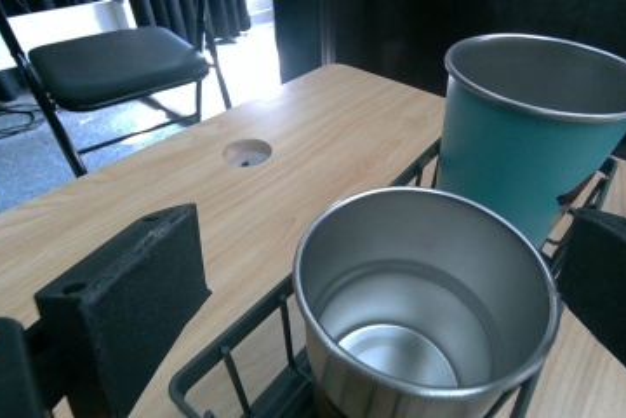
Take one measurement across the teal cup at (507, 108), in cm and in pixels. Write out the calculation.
Physical size ≈ 7.1 cm
Edge pixels: (449, 74), (600, 164)
Apparent size = √((600 − 449)² + (164 − 74)²) = 176 px
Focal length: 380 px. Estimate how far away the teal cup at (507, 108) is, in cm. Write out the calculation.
Depth = focal length × physical size ÷ apparent size = 380 × 7.1 ÷ 176 = 15.3 cm
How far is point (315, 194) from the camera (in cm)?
33.9
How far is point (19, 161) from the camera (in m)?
1.360
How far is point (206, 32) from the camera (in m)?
1.053
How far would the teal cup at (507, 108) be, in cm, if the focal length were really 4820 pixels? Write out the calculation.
Depth = focal length × physical size ÷ apparent size = 4820 × 7.1 ÷ 176 = 194.4 cm
